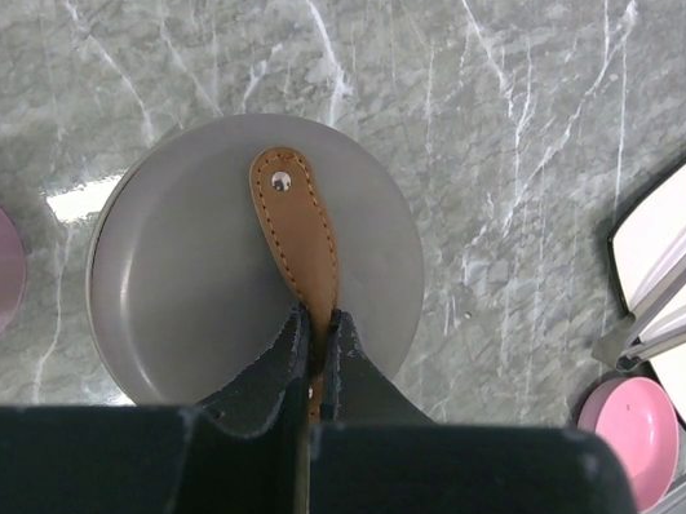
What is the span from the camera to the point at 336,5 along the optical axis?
324 mm

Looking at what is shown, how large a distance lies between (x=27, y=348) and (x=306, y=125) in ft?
0.746

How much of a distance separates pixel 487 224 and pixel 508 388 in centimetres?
13.3

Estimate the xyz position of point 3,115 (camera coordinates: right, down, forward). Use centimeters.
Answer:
(-18.0, -7.5, 26.7)

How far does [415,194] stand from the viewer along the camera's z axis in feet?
1.170

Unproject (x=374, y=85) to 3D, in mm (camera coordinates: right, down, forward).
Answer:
(21, -114, 338)

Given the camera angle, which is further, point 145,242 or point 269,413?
point 145,242

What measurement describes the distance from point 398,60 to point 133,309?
0.890ft

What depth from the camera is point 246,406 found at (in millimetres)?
79

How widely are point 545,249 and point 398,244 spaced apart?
0.277 meters

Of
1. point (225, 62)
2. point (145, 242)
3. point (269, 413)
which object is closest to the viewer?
point (269, 413)

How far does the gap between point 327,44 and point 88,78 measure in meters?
0.144

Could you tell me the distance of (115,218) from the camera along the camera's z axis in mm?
137

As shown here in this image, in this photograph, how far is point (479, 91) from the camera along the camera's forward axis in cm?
36.7

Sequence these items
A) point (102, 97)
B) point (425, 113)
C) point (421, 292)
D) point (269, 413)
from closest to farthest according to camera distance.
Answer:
point (269, 413), point (421, 292), point (102, 97), point (425, 113)

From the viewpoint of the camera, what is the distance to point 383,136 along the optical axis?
13.53 inches

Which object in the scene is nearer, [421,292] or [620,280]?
[421,292]

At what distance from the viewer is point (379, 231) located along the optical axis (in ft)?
0.530

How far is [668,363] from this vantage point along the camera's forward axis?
0.438 meters

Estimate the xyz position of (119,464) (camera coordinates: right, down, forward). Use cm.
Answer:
(-1.4, 1.3, 3.2)

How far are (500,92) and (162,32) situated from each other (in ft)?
0.773

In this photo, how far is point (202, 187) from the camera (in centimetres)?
14.0

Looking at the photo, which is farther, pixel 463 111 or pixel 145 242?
pixel 463 111
